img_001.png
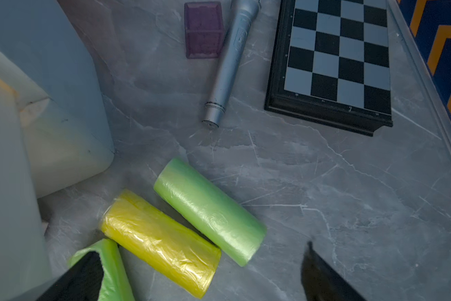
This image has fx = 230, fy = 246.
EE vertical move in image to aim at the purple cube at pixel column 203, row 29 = Up
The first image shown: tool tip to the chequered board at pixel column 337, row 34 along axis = 31 cm
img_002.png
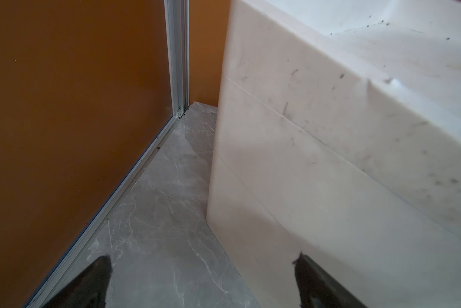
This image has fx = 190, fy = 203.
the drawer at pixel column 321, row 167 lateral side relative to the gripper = Right
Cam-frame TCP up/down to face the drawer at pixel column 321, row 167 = Up
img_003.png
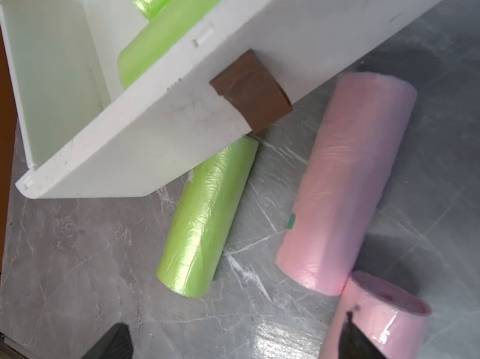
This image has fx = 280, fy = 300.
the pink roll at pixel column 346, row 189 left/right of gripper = Right
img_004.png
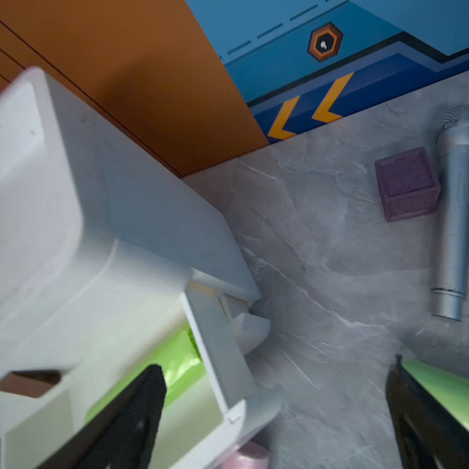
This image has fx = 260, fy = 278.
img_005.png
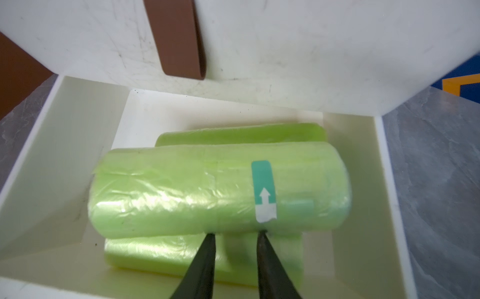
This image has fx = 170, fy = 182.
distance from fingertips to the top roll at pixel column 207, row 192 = 3 cm
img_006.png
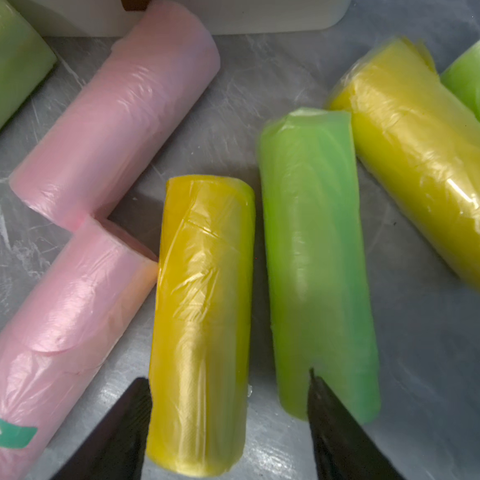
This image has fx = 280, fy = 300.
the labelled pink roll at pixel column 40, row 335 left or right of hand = Left
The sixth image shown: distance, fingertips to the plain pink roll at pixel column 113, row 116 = 13 cm
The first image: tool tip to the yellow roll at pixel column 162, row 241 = 16 cm
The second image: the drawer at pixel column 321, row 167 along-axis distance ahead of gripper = 3 cm
